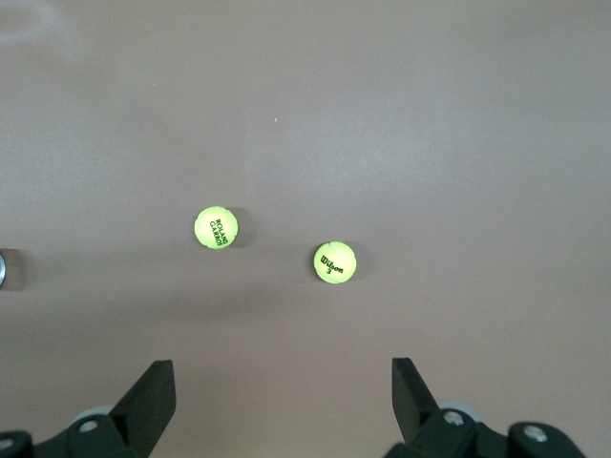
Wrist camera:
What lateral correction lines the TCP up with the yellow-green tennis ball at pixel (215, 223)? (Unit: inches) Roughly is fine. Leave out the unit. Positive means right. -5
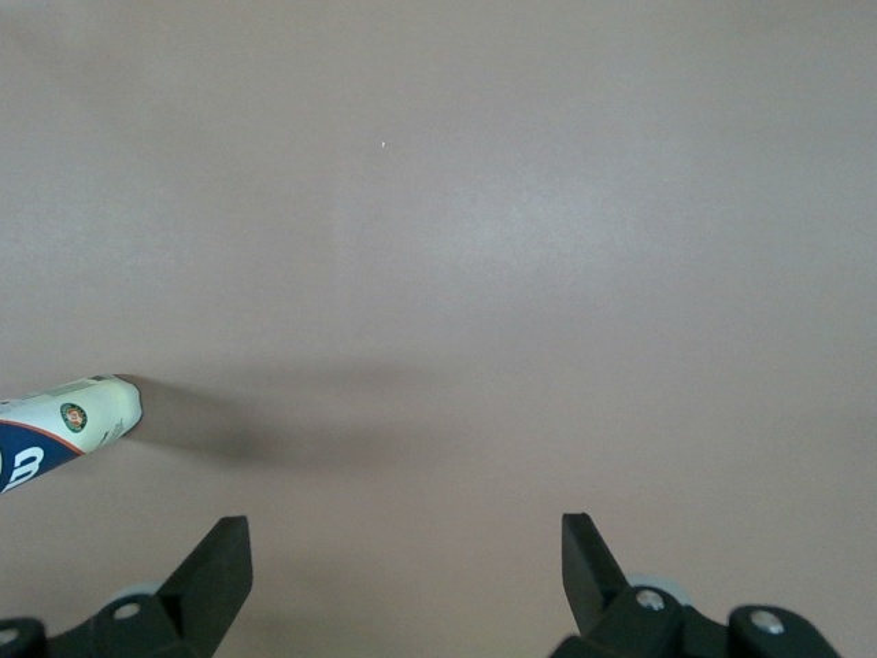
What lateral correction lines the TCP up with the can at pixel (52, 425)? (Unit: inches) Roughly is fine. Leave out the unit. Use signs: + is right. -12
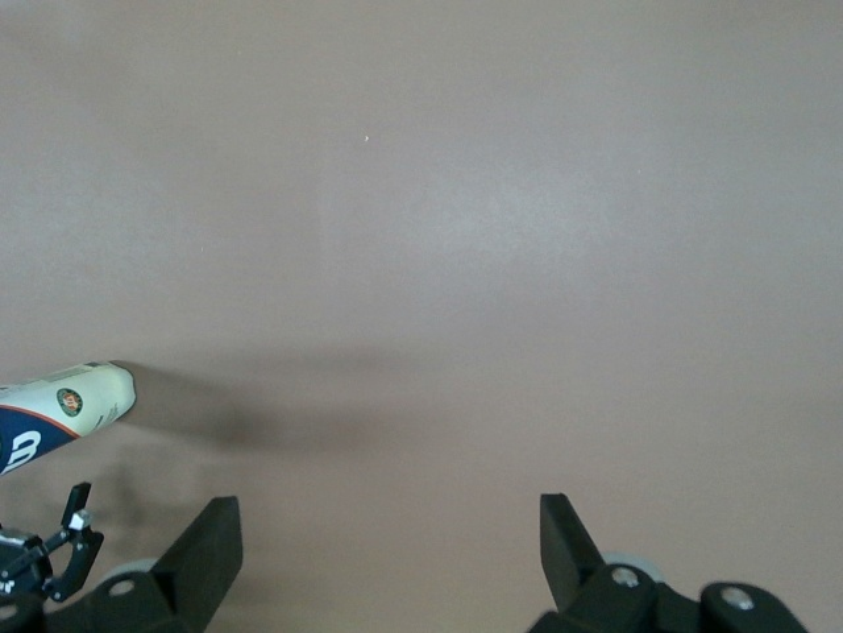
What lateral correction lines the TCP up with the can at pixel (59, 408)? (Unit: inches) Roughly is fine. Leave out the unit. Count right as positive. -12
